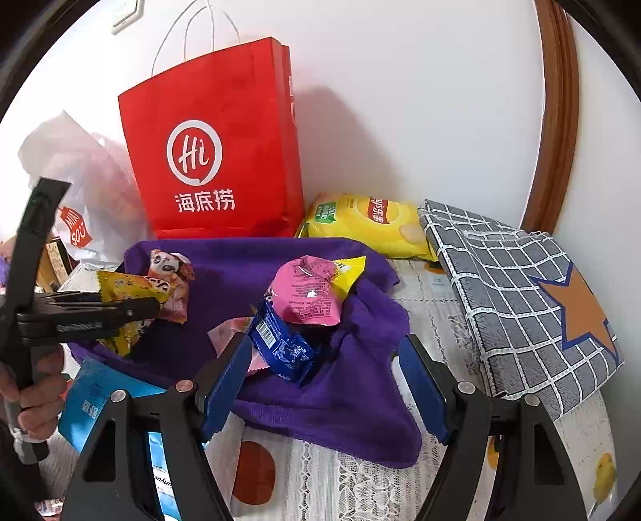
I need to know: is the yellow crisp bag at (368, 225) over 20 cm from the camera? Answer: Yes
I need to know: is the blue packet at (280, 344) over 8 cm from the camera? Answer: Yes
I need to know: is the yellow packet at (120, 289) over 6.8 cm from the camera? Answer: Yes
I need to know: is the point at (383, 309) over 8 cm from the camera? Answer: Yes
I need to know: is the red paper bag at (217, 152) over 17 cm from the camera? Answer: Yes
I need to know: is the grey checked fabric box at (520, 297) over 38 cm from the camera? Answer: No
